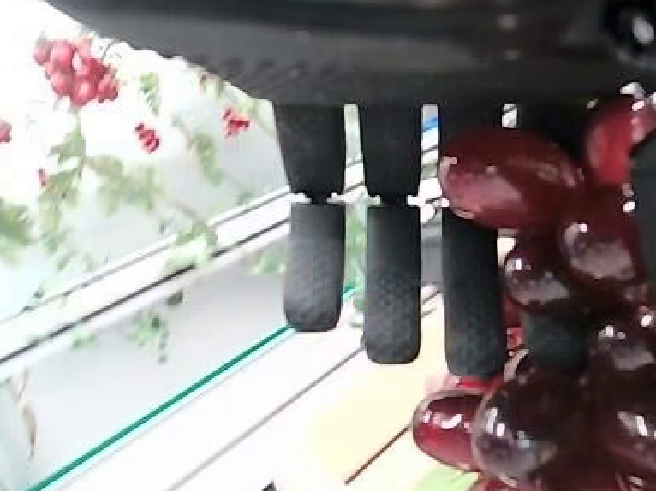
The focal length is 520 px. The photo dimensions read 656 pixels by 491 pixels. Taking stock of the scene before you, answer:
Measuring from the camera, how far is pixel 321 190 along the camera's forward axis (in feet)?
0.426

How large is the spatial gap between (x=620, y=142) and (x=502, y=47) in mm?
40

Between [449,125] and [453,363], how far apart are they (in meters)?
0.053

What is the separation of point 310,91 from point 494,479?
87mm

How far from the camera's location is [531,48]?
0.060 metres

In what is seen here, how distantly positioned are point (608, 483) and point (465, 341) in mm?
41

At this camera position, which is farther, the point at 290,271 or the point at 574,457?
the point at 290,271

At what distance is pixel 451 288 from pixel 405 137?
3.6cm

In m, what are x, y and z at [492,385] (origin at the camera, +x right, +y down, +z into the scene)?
(0.038, 0.032, 0.114)

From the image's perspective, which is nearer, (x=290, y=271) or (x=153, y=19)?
(x=153, y=19)

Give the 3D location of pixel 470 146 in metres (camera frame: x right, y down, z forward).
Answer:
(0.029, -0.020, 0.102)

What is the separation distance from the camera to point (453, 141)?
10.5cm

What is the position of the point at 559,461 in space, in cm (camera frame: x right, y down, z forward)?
(4.2, 3.9, 8.8)

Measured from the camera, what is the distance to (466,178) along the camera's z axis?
103 millimetres

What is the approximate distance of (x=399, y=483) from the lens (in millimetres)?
394

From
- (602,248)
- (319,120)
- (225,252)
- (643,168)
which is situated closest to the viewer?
(643,168)

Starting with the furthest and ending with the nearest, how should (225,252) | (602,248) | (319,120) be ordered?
(225,252)
(319,120)
(602,248)

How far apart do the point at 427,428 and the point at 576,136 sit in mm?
77

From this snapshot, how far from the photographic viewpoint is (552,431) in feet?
0.295

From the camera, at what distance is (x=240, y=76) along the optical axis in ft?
0.278

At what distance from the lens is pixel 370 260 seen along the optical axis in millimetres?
132

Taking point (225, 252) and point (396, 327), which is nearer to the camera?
point (396, 327)

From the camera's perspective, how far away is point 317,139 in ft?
0.394
